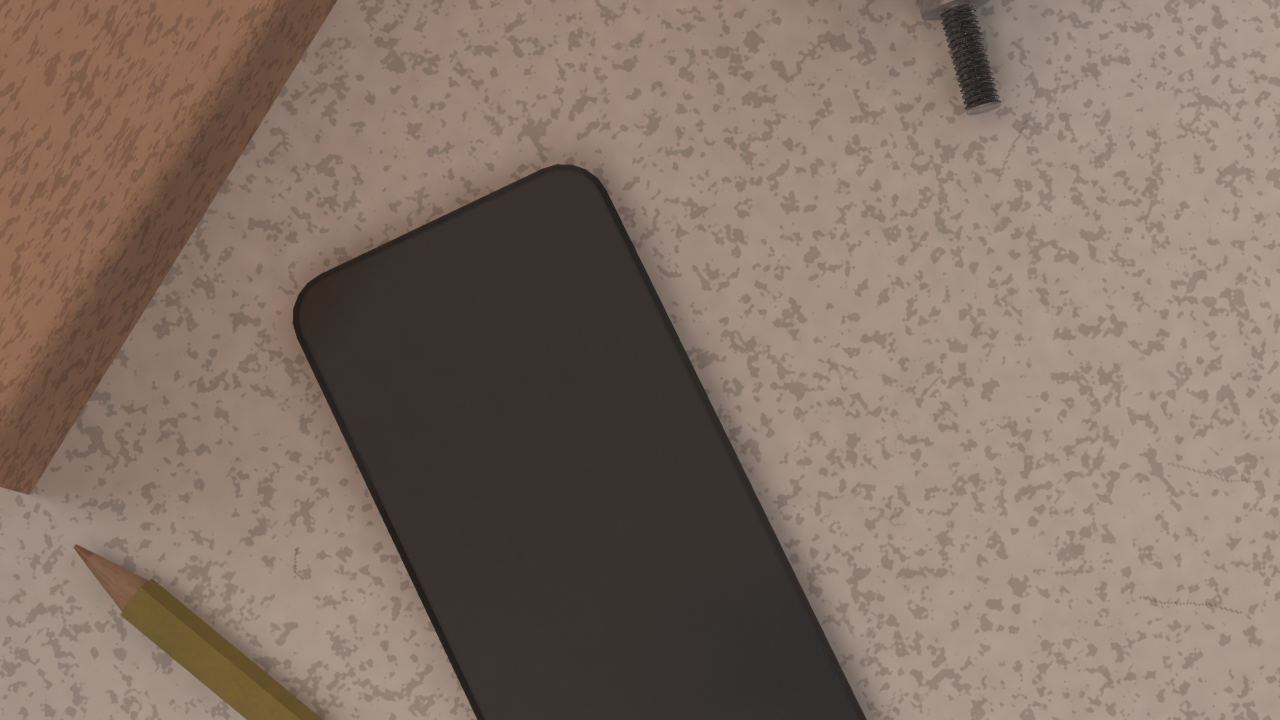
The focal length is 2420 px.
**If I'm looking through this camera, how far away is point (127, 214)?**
About 468 mm from the camera.

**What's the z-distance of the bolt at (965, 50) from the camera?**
The bolt at (965, 50) sits about 515 mm away.

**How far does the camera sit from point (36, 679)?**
Around 509 mm.

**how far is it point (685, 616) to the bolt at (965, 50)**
134 mm

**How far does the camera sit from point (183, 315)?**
518 mm from the camera.

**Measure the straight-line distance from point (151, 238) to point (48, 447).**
The distance is about 51 mm.

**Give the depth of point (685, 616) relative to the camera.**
Point (685, 616) sits about 503 mm away.

